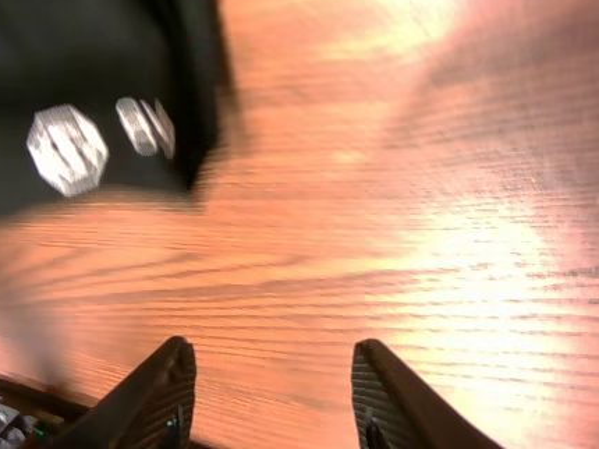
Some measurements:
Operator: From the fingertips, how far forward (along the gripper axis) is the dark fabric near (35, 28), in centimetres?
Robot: 17.0 cm
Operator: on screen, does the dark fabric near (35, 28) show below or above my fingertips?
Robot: above
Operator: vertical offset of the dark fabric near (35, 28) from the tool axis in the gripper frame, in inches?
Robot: up by 2.1 in
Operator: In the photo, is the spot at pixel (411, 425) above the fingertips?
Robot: no
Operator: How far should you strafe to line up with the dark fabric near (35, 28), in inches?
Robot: left by 4.8 in
